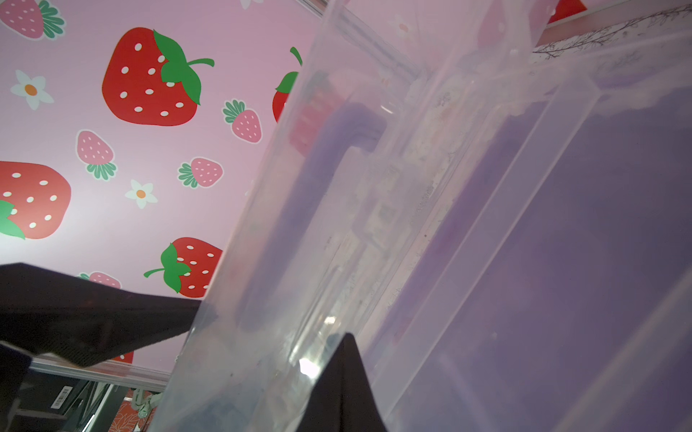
- farthest of the surface at 101,35 and the surface at 136,280: the surface at 136,280
- measured depth of the surface at 266,75: 54.1 cm
- the surface at 168,16 z-depth: 47.8 cm
